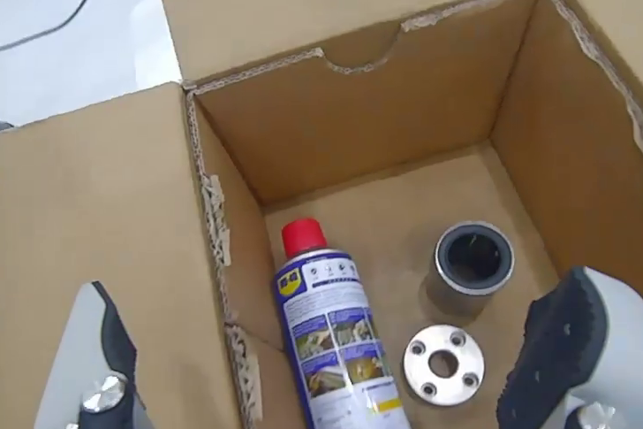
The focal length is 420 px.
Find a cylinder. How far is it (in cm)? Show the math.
Pixel: (472, 264)
Endpoints: (437, 241), (494, 292)
Size in the image = sqrt((494 - 437)**2 + (292 - 241)**2) = 76 px
Physical size ~ 4.9 cm
Distance from the camera = focal length * physical size / size in the image = 420 * 4.9 / 76 = 27.1 cm
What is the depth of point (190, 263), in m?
0.205
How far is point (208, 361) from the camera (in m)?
0.187
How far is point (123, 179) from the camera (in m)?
0.225
